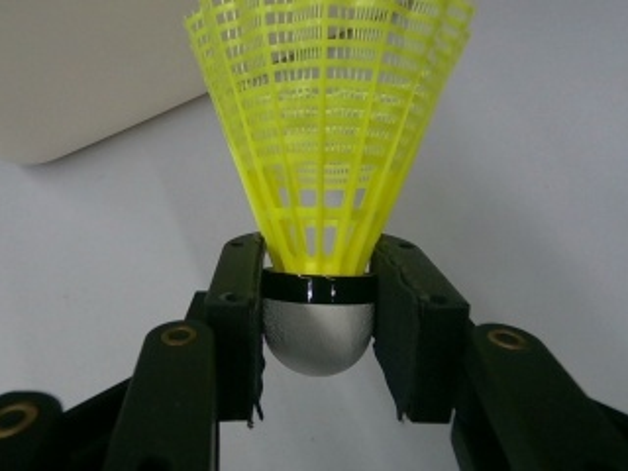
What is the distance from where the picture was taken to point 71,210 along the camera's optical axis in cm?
19.1

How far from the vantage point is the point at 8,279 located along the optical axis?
180 millimetres

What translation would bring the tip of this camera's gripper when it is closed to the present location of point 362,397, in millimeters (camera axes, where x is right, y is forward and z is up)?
(19, 43, -52)

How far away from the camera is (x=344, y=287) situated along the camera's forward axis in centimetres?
8.9

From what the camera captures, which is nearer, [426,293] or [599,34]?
[426,293]

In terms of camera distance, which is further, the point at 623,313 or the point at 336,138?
the point at 623,313

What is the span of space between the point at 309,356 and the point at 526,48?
7.67 inches

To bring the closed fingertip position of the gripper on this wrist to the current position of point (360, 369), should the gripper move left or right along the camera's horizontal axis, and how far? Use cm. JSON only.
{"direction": "right", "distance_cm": 1.9}

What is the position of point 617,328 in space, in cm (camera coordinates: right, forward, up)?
(10.7, 16.1, -3.3)

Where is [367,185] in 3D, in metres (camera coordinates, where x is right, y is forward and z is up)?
(0.011, 0.086, 0.010)

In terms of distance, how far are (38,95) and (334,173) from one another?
0.141 m

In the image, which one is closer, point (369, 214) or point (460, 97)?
point (369, 214)

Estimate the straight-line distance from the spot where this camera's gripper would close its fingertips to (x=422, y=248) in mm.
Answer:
78

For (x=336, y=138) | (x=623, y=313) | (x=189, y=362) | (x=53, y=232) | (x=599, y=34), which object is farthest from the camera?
(x=599, y=34)

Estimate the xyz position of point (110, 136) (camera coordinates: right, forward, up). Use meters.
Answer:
(-0.102, 0.206, 0.050)

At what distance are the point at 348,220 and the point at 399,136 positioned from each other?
0.019 m

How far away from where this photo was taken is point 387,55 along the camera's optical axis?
0.254ft

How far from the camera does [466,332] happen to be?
0.073m

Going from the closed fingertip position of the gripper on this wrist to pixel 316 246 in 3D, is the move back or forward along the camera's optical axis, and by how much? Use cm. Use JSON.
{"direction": "back", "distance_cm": 2.4}

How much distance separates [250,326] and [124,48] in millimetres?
139

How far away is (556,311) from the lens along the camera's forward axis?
0.540 feet

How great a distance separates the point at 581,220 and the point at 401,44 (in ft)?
0.450

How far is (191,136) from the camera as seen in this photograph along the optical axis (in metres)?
0.203

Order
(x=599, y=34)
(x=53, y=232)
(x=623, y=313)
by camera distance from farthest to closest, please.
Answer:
1. (x=599, y=34)
2. (x=53, y=232)
3. (x=623, y=313)

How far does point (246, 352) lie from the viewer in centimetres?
7.1

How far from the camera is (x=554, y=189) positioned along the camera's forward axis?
0.183m

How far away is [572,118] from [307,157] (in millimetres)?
163
